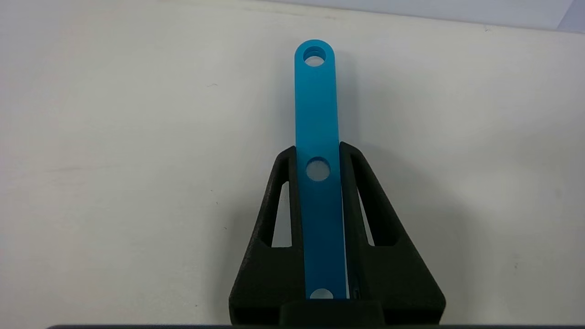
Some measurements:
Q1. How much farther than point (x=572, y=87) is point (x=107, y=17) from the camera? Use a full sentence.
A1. With point (x=572, y=87) set to zero depth, point (x=107, y=17) sits at 1.0 inches.

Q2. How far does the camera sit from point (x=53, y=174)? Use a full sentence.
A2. Measured from the camera, point (x=53, y=174) is 5.7 inches away.

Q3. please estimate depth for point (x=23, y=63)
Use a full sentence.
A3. The estimated depth of point (x=23, y=63) from the camera is 6.3 inches.

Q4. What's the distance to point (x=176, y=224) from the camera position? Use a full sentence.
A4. The camera's distance to point (x=176, y=224) comes out to 5.3 inches.

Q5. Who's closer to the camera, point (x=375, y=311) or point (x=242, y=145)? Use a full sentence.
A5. Of the two, point (x=375, y=311) and point (x=242, y=145), the one nearest the camera is point (x=375, y=311).

